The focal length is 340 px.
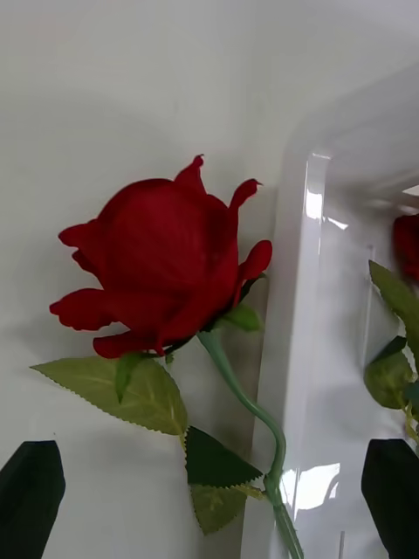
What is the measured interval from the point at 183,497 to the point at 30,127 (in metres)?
0.202

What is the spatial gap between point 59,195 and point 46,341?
69 mm

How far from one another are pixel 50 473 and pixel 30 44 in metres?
0.177

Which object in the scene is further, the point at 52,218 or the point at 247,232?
the point at 247,232

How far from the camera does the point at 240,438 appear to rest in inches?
7.65

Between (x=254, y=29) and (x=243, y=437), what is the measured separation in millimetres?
231

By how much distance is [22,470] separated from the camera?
0.267 feet

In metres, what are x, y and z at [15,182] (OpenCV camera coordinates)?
(-0.087, -0.045, 0.156)

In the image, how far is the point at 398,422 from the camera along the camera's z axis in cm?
22.1

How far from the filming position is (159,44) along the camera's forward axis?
0.574ft

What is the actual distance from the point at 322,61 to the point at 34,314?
0.714ft

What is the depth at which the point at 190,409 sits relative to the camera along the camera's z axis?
185 mm

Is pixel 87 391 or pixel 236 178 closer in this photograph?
pixel 87 391

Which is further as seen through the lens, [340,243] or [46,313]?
[340,243]

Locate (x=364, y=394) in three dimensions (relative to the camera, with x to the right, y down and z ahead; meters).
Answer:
(0.100, 0.071, 0.213)

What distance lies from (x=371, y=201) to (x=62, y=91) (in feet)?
0.599

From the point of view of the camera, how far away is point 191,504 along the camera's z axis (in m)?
0.186

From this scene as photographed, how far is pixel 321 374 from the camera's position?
20.5cm

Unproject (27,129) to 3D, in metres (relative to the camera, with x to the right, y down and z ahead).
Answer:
(-0.082, -0.070, 0.157)

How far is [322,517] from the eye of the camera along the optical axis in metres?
0.206

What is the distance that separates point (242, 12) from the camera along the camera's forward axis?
0.189 metres
